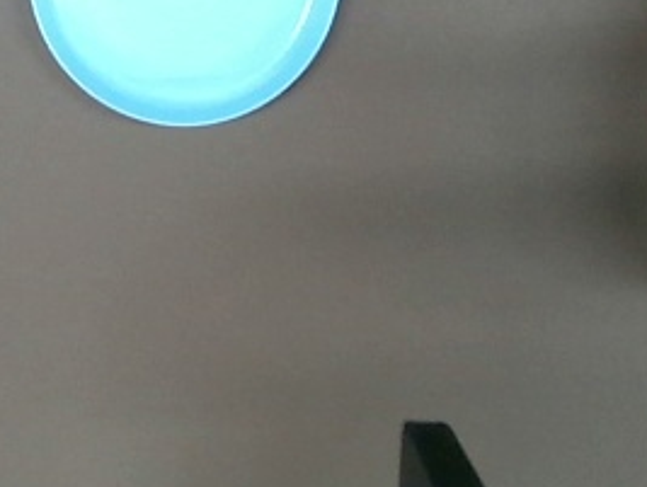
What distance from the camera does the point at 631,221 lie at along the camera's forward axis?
25.00 inches

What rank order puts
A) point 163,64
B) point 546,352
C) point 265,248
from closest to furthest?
1. point 163,64
2. point 265,248
3. point 546,352

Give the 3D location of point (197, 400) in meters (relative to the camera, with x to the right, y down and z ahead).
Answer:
(-0.084, 0.102, 0.631)

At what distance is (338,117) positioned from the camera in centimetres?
59.1

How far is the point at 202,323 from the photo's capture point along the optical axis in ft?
2.024

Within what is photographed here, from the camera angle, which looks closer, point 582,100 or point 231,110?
point 231,110

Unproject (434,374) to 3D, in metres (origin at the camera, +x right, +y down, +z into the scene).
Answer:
(0.070, 0.083, 0.648)

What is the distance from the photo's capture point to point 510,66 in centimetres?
59.6

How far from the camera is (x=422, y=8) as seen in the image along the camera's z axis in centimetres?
57.8

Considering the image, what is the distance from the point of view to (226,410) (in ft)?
2.087

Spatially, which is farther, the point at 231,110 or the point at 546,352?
the point at 546,352

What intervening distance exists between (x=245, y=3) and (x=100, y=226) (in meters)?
0.168

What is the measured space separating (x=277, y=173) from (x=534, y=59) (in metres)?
0.174

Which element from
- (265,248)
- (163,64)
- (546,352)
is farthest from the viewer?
(546,352)

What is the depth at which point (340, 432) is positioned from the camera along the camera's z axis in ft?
2.135

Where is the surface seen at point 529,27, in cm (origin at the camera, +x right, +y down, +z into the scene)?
(12.6, -13.4, 59.1)

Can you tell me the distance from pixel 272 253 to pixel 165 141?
3.91 inches

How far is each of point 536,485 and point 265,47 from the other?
0.347 metres

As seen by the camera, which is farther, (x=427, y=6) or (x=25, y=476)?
(x=25, y=476)

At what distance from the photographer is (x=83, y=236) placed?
0.590 metres

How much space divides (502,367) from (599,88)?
190 mm

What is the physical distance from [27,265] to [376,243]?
224mm

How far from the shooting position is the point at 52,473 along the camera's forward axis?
633mm
